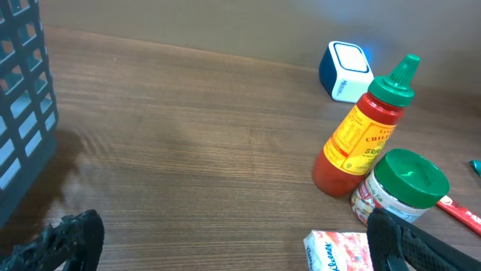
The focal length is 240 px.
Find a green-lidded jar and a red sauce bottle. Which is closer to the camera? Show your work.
Green-lidded jar: at (404, 185), depth ≈ 24.2 cm
Red sauce bottle: at (353, 147), depth ≈ 27.0 cm
Comparison: 24.2 < 27.0
Closer to the camera: green-lidded jar
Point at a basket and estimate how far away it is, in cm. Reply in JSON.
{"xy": [28, 113], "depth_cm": 21.5}
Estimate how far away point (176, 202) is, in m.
0.271
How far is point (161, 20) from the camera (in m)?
0.538
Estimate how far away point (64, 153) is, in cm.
29.1
